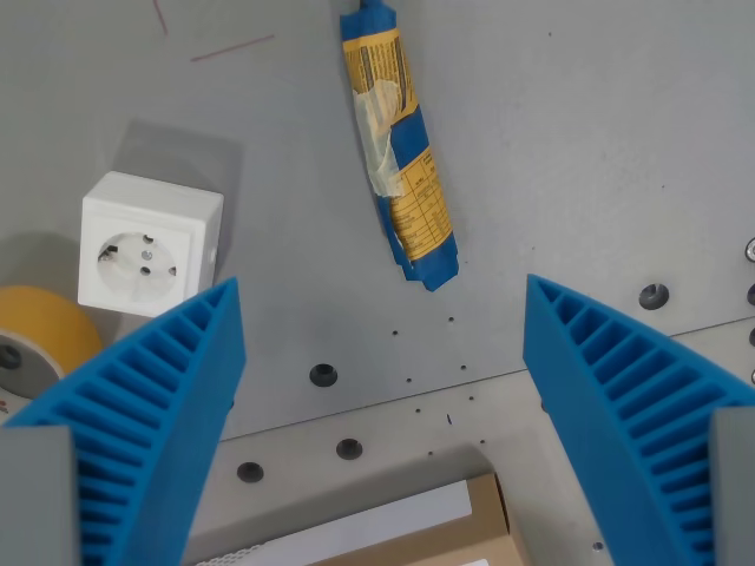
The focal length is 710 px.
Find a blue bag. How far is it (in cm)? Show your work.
Pixel: (401, 153)
Edges: (364, 154), (427, 137)
Span in pixels = sqrt((427 - 364)^2 + (154 - 137)^2) = 65 px
True span ≈ 3.6 cm
Distance from the camera = focal length * true span / span in pixels = 710 * 3.6 / 65 = 39.3 cm
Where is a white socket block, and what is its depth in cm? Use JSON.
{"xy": [148, 242], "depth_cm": 38.2}
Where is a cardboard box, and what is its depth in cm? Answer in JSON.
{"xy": [401, 531], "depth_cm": 47.4}
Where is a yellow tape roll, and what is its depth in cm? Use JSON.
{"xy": [35, 342], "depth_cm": 39.2}
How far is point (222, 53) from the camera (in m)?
0.376
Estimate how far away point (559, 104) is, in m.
0.389
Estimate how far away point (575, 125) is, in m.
0.393
